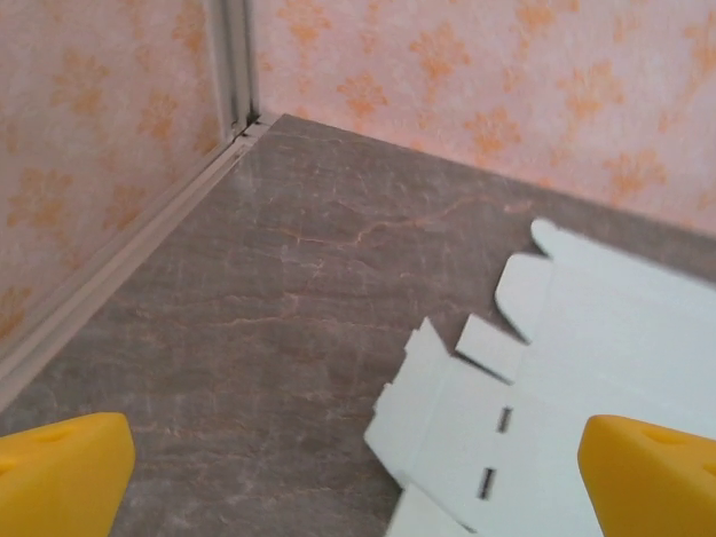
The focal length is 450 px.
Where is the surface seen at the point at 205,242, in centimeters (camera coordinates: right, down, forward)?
(-12.7, -2.2, 37.2)

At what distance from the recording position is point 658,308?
0.375m

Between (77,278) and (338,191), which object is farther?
(338,191)

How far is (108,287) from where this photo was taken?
335 mm

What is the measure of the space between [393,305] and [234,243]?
0.142 meters

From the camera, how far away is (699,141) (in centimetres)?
40.4

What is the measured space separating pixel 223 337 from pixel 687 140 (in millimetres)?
434

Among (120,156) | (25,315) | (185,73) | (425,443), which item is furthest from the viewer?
(185,73)

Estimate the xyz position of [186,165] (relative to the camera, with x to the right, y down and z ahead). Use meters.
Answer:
(-0.190, -0.114, 0.493)

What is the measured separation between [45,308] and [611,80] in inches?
19.98

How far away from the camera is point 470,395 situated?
0.996 feet

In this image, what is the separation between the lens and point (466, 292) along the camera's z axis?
365mm

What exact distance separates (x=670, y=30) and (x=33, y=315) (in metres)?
0.547

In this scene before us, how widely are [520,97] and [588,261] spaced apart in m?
0.168

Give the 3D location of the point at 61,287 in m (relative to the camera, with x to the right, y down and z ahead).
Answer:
(-0.245, 0.016, 0.365)

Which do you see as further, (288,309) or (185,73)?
(185,73)

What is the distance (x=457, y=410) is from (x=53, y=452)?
0.259 meters

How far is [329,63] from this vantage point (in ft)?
1.569

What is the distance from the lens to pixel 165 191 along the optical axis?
46.4cm

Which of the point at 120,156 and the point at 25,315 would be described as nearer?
the point at 25,315

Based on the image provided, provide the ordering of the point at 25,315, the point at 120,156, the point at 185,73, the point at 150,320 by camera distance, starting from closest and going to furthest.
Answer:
1. the point at 150,320
2. the point at 25,315
3. the point at 120,156
4. the point at 185,73

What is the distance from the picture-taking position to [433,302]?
35.4cm

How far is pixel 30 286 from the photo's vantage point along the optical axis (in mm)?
349
